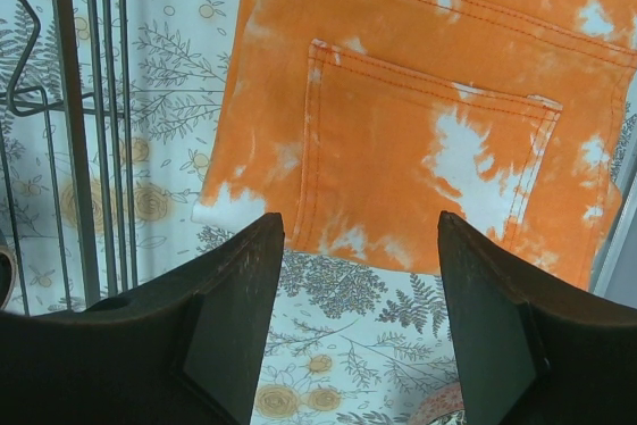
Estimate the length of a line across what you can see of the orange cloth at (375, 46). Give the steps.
Physical span ≈ 23.3 cm
Edge pixels: (238, 20), (626, 95)
Apparent span = sqrt((626 - 238)^2 + (95 - 20)^2) = 395 px
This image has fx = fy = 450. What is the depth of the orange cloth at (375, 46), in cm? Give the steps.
Depth = focal length * physical span / apparent span = 450 * 23.3 / 395 = 26.5 cm
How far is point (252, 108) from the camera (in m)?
0.23
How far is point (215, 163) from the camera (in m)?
0.22
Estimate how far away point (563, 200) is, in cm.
26.8
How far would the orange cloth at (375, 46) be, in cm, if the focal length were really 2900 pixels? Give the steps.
Depth = focal length * physical span / apparent span = 2900 * 23.3 / 395 = 171.1 cm
